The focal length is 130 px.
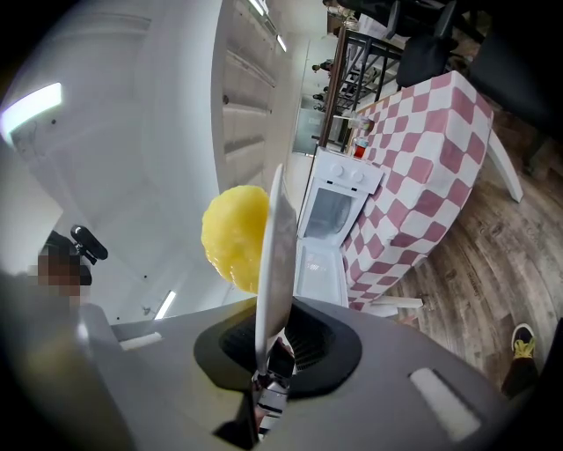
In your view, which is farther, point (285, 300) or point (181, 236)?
point (181, 236)

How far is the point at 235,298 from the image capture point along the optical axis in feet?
10.034

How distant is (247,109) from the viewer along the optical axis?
127.53 inches

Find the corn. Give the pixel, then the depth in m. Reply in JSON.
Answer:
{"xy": [236, 237], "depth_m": 0.080}

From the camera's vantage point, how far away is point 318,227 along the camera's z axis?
0.783 meters

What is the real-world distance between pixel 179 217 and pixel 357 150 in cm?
297.3

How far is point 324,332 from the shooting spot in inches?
2.47

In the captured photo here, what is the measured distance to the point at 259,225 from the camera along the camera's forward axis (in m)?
0.082

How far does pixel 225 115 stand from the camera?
8.687 ft

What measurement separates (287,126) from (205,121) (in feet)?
14.434

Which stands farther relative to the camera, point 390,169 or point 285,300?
point 390,169

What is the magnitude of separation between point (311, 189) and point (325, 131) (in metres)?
0.888

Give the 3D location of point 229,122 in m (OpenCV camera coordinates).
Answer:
(-1.397, -2.814, 2.894)

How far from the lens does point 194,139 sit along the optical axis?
1270mm

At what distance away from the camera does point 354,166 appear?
1.306ft

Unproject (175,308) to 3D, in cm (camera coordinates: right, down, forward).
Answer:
(-219.9, 168.5, 207.6)

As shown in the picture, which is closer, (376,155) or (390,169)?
(390,169)

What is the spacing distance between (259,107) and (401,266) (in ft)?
18.002

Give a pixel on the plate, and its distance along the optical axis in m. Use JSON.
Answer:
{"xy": [270, 256], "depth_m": 0.069}
